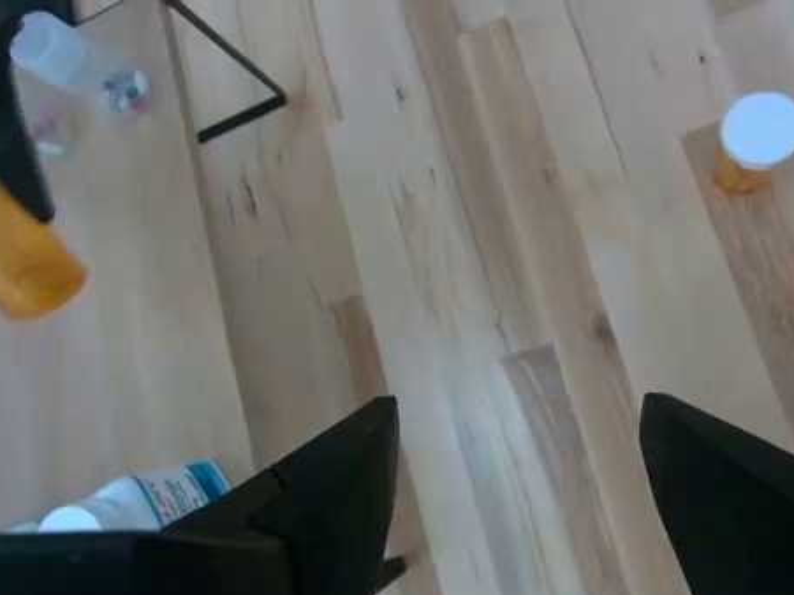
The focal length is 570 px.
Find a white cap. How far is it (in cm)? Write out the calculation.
Location: (764, 122)
Opposite edges: (763, 92), (763, 169)
Span in the image = 169 - 92 = 77 px
True span: about 4.8 cm
Distance from the camera = focal length * true span / span in the image = 570 * 4.8 / 77 = 35.5 cm
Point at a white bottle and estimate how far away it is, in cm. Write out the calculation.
Location: (138, 502)
Opposite edges: (41, 521), (230, 485)
Span in the image = sqrt((230 - 41)^2 + (521 - 485)^2) = 192 px
True span: about 8.3 cm
Distance from the camera = focal length * true span / span in the image = 570 * 8.3 / 192 = 24.6 cm
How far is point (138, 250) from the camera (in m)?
0.337
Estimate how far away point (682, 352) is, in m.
0.394
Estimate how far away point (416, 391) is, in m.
0.439
